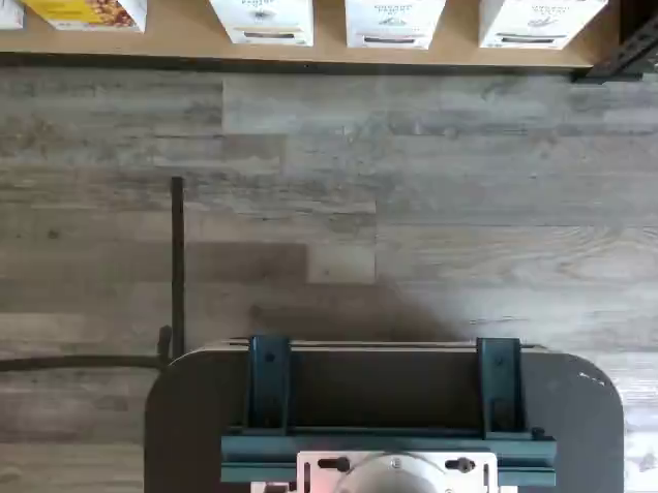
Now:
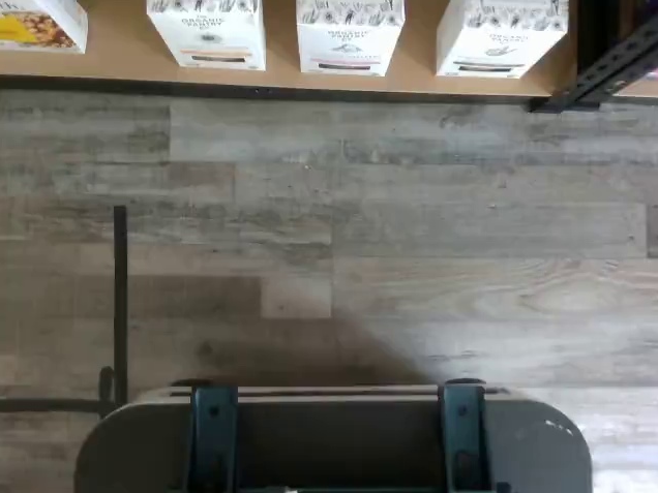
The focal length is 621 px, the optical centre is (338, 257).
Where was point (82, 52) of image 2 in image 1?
[142, 31]
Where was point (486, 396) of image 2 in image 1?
[523, 349]
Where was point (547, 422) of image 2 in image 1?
[581, 374]
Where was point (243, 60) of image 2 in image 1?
[292, 36]
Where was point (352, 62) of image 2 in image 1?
[397, 35]
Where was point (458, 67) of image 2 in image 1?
[501, 39]
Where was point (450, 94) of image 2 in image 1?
[492, 66]
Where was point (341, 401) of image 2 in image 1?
[386, 352]
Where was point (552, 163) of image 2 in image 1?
[594, 133]
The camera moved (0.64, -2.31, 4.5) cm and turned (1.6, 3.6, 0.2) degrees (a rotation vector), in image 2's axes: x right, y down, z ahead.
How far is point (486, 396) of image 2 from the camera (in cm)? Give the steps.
Match in image 1: (523, 349)
Lens distortion: small
Corrected for the turn = (523, 349) rotated by (-1.6, -3.6, -0.2) degrees = (482, 365)
Parallax in y = 365 - 396 = -31 px
Pixels from centre = 365 - 257 = 108 px
Depth = (focal length * move down - pixels from centre * move ahead) / parallax = (621 * (-2.31) - 108 * 4.5) / (-31) = (-1434.51 - 486) / (-31) = -1920.51 / (-31) = 62.0 cm
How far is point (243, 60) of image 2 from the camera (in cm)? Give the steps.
Match in image 1: (292, 36)
Lens distortion: small
Corrected for the turn = (292, 36) rotated by (-1.6, -3.6, -0.2) degrees = (252, 54)
Parallax in x = 252 - 243 = 9 px, too small to triangulate
Estimated depth ~ 84.3 cm
